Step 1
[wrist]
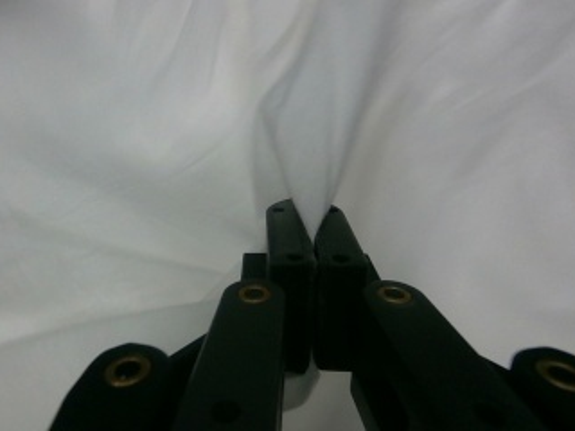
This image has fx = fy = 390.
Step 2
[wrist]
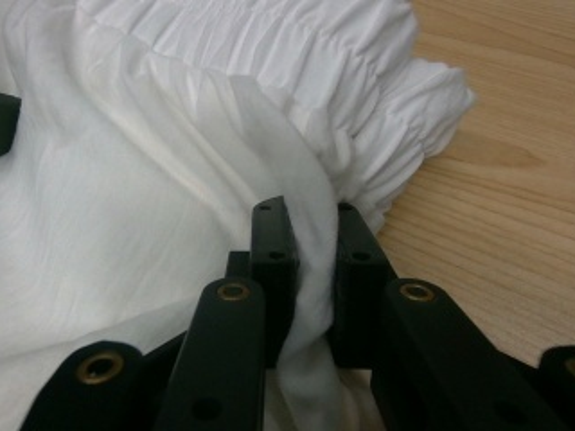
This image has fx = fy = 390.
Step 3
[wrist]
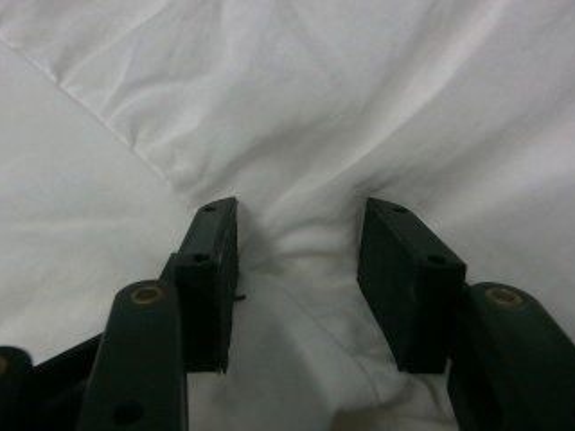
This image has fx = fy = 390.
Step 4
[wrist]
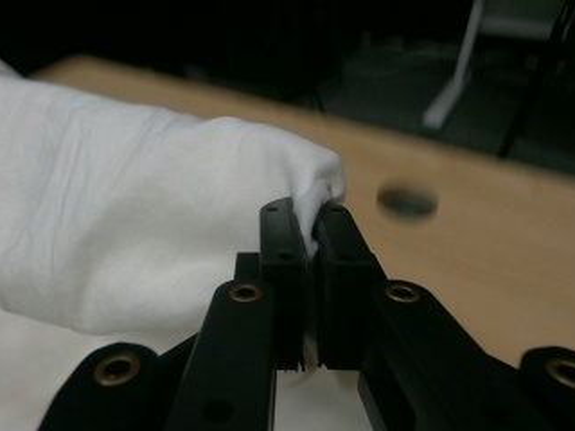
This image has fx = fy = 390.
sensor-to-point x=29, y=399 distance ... 218 millimeters.
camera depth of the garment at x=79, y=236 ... 140 millimeters.
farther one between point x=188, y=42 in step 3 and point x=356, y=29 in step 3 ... Point x=188, y=42 in step 3.
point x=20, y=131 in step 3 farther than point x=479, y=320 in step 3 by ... 95 millimeters.
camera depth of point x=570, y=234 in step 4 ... 306 millimeters.
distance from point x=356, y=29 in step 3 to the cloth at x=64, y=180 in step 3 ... 125 millimeters.
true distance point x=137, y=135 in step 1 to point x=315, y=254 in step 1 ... 120 millimeters.
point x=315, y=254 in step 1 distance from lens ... 93 millimeters.
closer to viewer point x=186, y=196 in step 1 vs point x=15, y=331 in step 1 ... Point x=15, y=331 in step 1.
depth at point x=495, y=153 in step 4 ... 1387 millimeters.
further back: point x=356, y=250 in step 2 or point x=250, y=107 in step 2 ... Point x=250, y=107 in step 2.
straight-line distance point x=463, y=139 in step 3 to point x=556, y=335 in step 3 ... 66 millimeters.
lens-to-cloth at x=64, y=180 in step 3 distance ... 150 millimeters.
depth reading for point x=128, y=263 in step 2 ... 90 millimeters.
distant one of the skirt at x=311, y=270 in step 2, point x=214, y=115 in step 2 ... Point x=214, y=115 in step 2.
